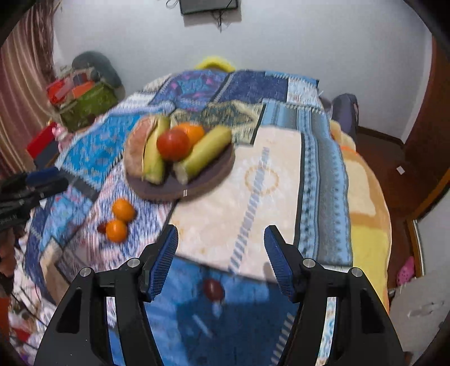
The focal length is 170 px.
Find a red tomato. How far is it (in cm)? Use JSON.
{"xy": [172, 144], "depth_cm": 22.5}
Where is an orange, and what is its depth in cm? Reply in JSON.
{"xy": [124, 211], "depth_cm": 21.9}
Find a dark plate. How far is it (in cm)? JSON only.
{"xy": [216, 172], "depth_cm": 25.1}
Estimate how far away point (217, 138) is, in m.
0.268
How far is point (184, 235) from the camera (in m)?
0.213
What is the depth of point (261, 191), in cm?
24.7
